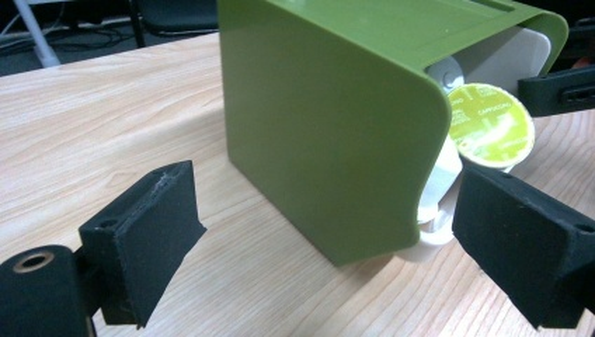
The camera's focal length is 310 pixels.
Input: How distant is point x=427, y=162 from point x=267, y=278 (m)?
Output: 0.116 meters
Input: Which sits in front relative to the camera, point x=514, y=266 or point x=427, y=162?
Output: point x=514, y=266
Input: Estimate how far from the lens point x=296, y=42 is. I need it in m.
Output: 0.130 meters
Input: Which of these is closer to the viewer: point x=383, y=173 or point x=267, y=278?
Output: point x=383, y=173
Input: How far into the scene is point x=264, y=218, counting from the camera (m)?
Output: 0.206 meters
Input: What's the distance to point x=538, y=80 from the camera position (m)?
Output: 0.171 meters
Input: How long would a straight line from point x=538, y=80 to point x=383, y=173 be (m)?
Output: 0.124 meters
